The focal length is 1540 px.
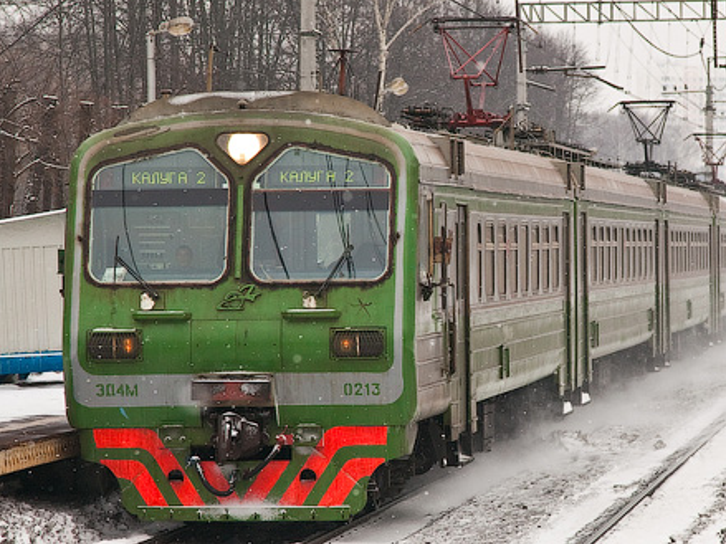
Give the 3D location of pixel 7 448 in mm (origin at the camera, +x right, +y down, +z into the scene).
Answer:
(-2675, 1336, 11767)

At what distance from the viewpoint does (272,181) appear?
11507 millimetres

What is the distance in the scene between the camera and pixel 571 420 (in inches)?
747

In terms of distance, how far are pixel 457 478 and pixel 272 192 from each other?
14.2 feet

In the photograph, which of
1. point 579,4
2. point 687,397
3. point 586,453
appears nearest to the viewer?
point 586,453

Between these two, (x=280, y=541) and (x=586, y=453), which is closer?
(x=280, y=541)

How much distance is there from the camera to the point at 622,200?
20428 mm

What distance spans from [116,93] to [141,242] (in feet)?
94.5

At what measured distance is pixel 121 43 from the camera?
45181mm

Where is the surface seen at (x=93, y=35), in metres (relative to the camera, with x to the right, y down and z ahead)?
(-7.11, -6.24, 41.49)

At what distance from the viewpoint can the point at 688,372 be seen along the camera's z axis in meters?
25.4

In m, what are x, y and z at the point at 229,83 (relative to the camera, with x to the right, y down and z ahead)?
(-3.82, -5.40, 44.73)

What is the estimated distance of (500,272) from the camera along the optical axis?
14.1 meters

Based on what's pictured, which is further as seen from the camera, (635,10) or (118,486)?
(635,10)

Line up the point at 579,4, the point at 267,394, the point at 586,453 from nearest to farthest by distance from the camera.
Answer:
the point at 267,394 < the point at 586,453 < the point at 579,4

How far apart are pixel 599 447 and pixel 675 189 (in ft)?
32.5

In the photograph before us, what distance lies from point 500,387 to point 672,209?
37.3 feet

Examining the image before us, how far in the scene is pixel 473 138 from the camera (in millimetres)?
14805

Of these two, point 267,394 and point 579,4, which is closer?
point 267,394

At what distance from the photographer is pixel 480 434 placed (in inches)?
552

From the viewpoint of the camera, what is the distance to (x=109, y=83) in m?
39.2

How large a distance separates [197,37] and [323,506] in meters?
36.0

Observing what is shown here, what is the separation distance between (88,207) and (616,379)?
38.9 feet
